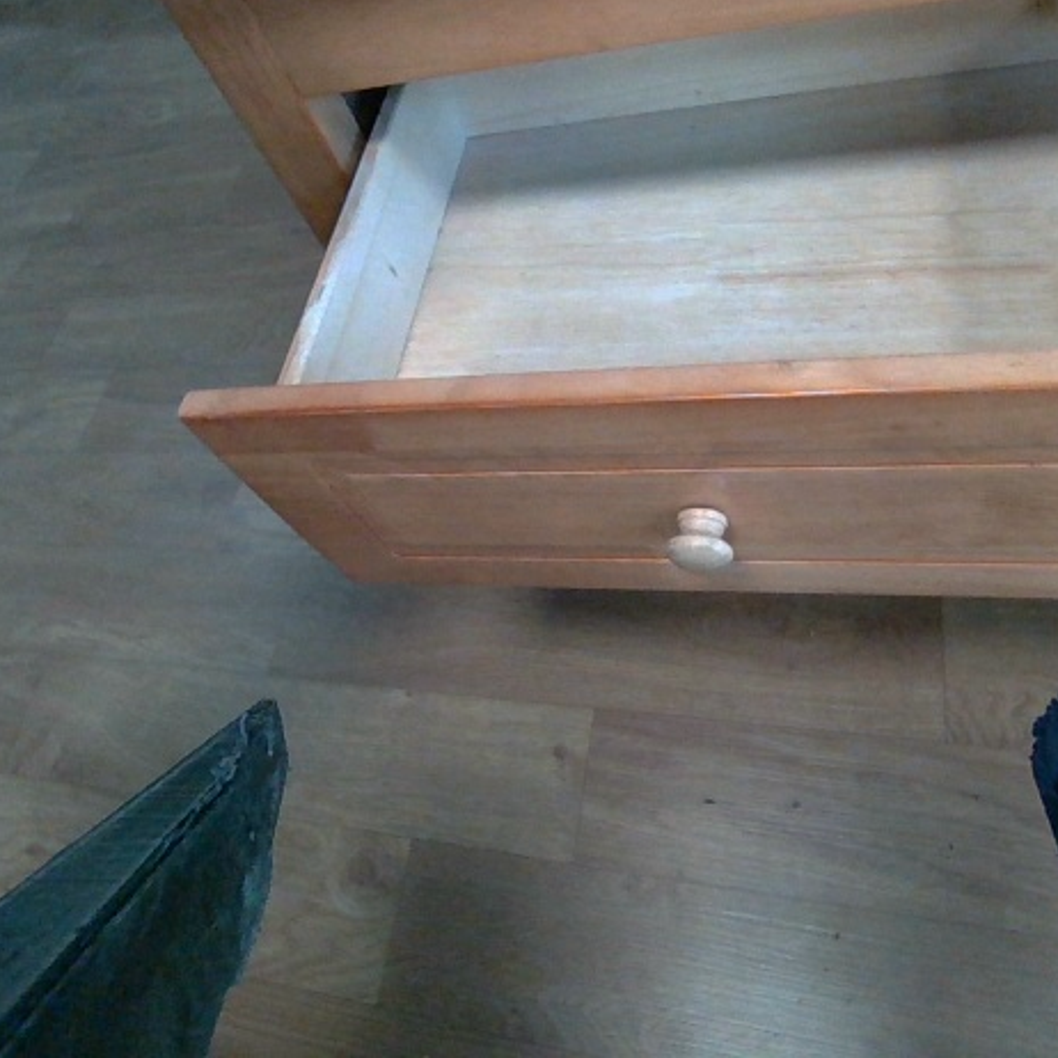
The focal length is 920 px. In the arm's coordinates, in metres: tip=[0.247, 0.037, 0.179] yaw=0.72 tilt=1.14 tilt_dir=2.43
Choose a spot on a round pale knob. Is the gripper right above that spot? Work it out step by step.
Round pale knob: pixel (699, 548)
Spot straight below the gripper: (830, 1051)
Error right in the picture ≈ -0.012 m
Error up in the picture ≈ 0.135 m
Picture right, in the arm's axes = (cos(yaw), sin(yaw)) = (cos(0.72), sin(0.72)) = (0.752, 0.659)
Picture up, in the arm's axes = (-sin(yaw), cos(yaw)) = (-0.659, 0.752)
Move = error right · picture right + error up · picture up = -0.012 · (0.752, 0.659) + 0.135 · (-0.659, 0.752) = (-0.098, 0.094) m
New position = tip + move = (0.247, 0.037) + (-0.098, 0.094) = (0.149, 0.131) m
Length of the move = √((-0.098)² + 0.094²) = 0.136 m
Lined up (within 0.02 m)? 0.136 ≥ 0.02, so no
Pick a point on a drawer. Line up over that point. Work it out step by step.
Drawer: pixel (878, 291)
Spot straight below the gripper: (830, 1051)
Error right in the picture ≈ 0.075 m
Error up in the picture ≈ 0.280 m
Picture right, in the arm's axes = (cos(yaw), sin(yaw)) = (cos(0.72), sin(0.72)) = (0.752, 0.659)
Picture up, in the arm's axes = (-sin(yaw), cos(yaw)) = (-0.659, 0.752)
Move = error right · picture right + error up · picture up = 0.075 · (0.752, 0.659) + 0.280 · (-0.659, 0.752) = (-0.128, 0.260) m
New position = tip + move = (0.247, 0.037) + (-0.128, 0.260) = (0.119, 0.297) m
Length of the move = √((-0.128)² + 0.260²) = 0.290 m
Lined up already (within 0.02 m)? 0.290 ≥ 0.02, so no
